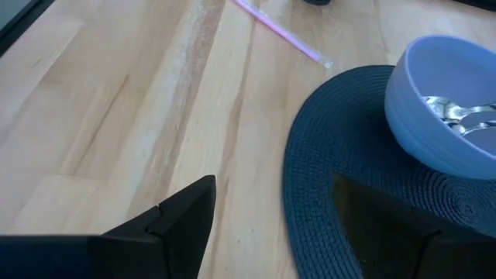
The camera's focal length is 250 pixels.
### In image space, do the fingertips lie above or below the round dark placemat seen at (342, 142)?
Below

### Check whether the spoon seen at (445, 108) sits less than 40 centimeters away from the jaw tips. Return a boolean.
True

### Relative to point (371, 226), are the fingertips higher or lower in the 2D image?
Higher

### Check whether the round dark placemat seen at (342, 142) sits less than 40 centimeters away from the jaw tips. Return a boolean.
True

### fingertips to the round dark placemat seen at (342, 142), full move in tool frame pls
Right: 8.4 centimeters / down: 3.7 centimeters / forward: 14.4 centimeters

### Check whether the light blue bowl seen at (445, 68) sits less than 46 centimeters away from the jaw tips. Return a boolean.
True

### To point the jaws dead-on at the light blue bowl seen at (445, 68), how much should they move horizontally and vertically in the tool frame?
Right: 20.0 centimeters / up: 3.4 centimeters

